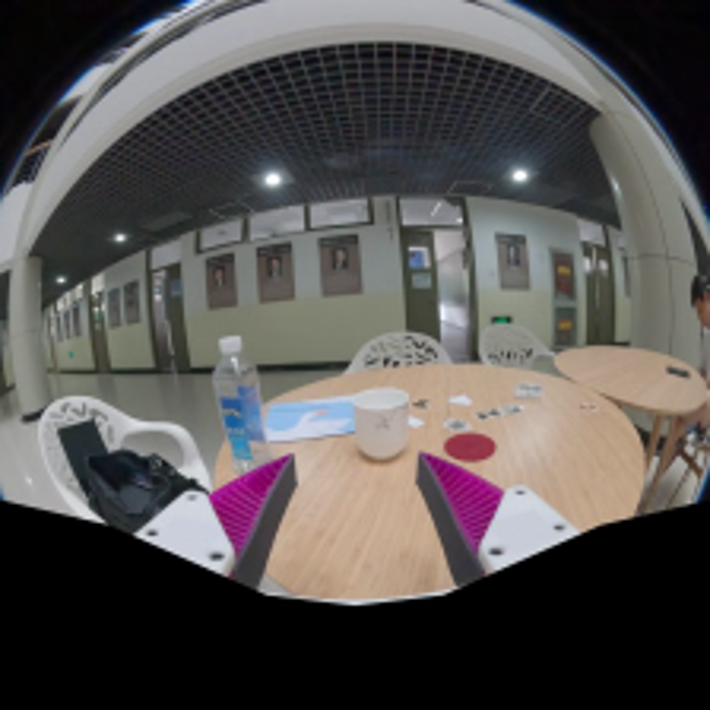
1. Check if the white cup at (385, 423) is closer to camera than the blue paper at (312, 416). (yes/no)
Yes.
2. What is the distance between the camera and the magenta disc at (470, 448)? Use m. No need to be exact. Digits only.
0.42
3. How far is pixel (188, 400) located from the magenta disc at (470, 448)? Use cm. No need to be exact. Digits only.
377
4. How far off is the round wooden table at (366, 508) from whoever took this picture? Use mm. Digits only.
306
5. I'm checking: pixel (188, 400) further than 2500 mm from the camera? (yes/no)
Yes.
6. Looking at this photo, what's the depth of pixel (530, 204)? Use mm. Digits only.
3463
